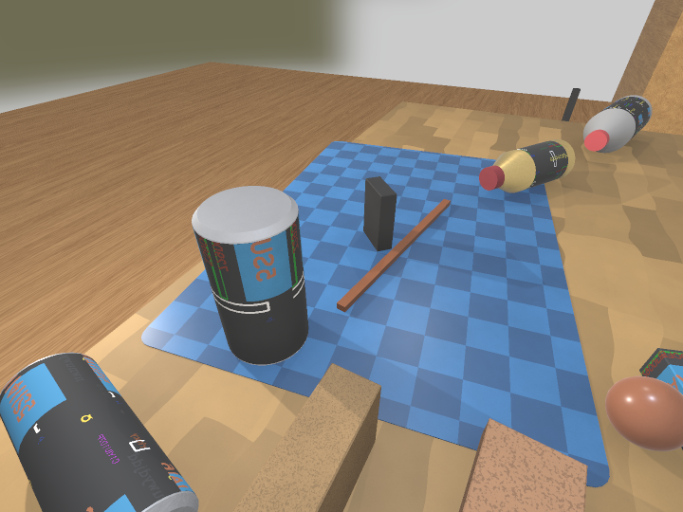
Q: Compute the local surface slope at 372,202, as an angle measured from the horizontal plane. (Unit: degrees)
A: 90 degrees
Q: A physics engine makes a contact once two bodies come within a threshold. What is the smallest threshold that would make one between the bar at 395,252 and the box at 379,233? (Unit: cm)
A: 0.4cm
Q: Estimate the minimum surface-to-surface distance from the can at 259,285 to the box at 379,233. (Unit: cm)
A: 11.8cm
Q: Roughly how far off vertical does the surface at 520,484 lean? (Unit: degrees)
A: 90 degrees
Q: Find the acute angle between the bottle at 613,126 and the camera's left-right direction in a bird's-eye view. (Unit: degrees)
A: 45 degrees
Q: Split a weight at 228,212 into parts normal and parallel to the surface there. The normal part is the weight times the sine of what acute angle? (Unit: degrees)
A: 90 degrees
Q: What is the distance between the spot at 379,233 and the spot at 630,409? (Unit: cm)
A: 23.8cm
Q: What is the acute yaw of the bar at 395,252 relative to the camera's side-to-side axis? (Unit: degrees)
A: 54 degrees
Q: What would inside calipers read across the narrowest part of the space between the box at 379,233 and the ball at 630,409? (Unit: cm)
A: 22.0cm
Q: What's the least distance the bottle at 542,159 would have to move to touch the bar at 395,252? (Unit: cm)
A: 5.3cm
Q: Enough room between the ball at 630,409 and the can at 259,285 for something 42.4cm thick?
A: no
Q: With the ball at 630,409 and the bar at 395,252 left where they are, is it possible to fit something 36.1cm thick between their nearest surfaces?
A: no
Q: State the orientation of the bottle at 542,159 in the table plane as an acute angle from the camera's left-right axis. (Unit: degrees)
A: 28 degrees
